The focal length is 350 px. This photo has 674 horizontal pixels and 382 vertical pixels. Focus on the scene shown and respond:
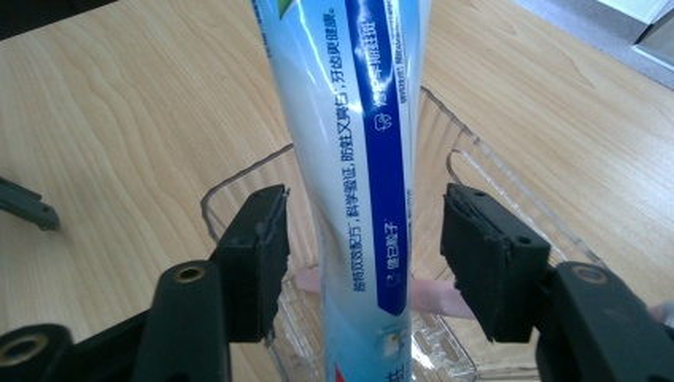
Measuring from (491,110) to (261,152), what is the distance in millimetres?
184

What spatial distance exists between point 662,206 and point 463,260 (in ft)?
0.762

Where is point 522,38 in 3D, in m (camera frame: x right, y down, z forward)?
(0.173, -0.141, 0.319)

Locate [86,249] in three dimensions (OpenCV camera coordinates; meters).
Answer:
(-0.161, 0.038, 0.221)

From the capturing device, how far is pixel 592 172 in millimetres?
243

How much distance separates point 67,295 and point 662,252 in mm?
364

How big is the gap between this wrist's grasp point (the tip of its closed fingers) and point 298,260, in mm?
106

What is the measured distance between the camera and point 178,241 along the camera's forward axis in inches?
8.78

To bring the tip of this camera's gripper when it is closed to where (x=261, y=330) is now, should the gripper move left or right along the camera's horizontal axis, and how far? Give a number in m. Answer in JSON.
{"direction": "left", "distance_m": 0.025}

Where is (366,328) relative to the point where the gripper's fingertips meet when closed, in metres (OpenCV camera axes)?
(0.001, 0.039, 0.001)

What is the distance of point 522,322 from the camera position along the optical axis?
0.074 meters

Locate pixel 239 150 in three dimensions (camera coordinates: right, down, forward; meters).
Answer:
(-0.073, -0.030, 0.259)

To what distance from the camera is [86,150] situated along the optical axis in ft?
0.862

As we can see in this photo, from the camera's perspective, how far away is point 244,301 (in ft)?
0.241

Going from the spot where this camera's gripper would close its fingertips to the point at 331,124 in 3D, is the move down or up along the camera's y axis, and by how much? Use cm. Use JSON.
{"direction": "up", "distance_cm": 2.5}

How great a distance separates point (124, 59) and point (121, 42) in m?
0.028

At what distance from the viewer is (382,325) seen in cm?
11.2

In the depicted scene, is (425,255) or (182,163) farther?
(182,163)

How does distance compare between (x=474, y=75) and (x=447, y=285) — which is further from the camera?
(x=474, y=75)

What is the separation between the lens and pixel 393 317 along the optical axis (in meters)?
0.112

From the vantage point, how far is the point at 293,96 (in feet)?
0.324

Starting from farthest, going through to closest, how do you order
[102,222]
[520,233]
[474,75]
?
[474,75] → [102,222] → [520,233]

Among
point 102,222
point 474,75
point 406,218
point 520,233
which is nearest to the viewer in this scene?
point 520,233

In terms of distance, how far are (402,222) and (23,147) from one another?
31.2 centimetres

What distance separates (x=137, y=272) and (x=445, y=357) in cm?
18.8

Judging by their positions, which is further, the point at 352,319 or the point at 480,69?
the point at 480,69

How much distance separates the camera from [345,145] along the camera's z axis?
9.8 centimetres
